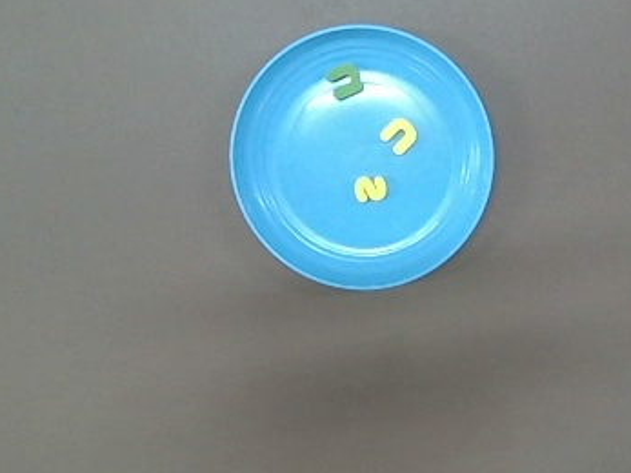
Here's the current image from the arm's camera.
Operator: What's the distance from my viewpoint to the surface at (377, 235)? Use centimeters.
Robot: 55.5
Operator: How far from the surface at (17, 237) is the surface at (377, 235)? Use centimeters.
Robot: 29.0
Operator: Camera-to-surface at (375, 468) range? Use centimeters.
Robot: 60.0
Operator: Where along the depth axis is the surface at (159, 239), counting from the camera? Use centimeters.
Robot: 58.3
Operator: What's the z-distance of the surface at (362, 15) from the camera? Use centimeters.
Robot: 53.4
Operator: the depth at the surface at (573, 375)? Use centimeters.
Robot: 56.7
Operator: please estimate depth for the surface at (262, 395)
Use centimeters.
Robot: 59.9
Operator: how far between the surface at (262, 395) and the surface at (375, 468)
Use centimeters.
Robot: 11.6
